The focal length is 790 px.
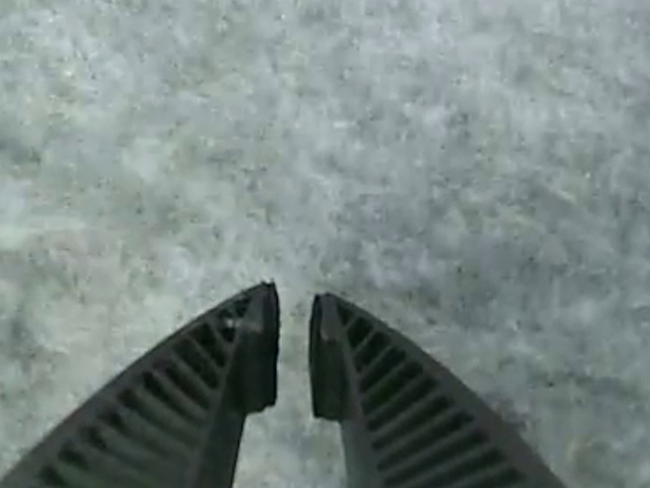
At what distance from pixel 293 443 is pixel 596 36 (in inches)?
3.87

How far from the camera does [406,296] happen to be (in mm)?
152

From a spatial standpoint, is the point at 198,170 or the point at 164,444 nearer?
the point at 164,444

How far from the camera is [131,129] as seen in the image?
158 millimetres

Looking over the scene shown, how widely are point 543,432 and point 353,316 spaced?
4.9cm

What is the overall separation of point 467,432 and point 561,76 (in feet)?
0.27

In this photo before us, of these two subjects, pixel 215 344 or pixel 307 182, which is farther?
pixel 307 182

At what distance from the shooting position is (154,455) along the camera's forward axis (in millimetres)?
97

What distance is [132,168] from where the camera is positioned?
157 millimetres

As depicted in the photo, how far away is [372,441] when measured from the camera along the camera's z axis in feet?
0.33

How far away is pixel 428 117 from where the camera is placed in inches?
6.09

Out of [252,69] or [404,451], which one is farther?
[252,69]

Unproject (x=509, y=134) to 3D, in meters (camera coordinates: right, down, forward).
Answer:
(0.036, -0.021, 0.154)

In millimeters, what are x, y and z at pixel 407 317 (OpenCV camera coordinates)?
(16, 14, 153)

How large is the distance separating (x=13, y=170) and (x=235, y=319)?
0.215 feet

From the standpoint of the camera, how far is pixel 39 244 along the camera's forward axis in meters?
0.16

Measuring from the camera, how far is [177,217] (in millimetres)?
156

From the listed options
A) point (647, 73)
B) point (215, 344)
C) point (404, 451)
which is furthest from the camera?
point (647, 73)

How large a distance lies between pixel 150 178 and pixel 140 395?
0.06 metres

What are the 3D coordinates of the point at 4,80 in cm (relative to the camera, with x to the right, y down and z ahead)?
(-6.5, -3.3, 16.2)

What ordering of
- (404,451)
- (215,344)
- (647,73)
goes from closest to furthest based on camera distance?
(404,451)
(215,344)
(647,73)

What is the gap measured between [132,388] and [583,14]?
110 mm

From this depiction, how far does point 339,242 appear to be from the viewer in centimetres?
15.4
